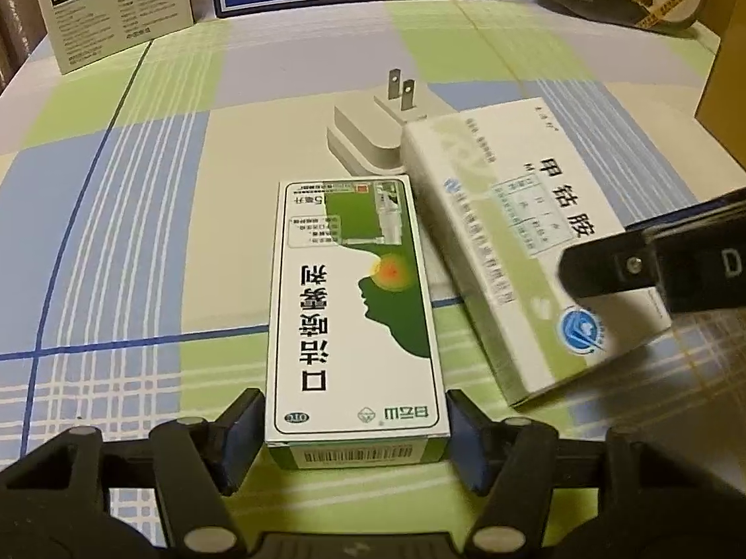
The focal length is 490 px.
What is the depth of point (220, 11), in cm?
39.1
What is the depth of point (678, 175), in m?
0.26
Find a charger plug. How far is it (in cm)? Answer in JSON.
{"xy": [372, 137], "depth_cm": 22.9}
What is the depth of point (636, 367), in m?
0.18
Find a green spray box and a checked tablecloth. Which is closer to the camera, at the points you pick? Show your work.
Green spray box: pixel (355, 316), depth ≈ 15.7 cm
Checked tablecloth: pixel (114, 230), depth ≈ 23.2 cm
Comparison: 15.7 < 23.2
Closer: green spray box
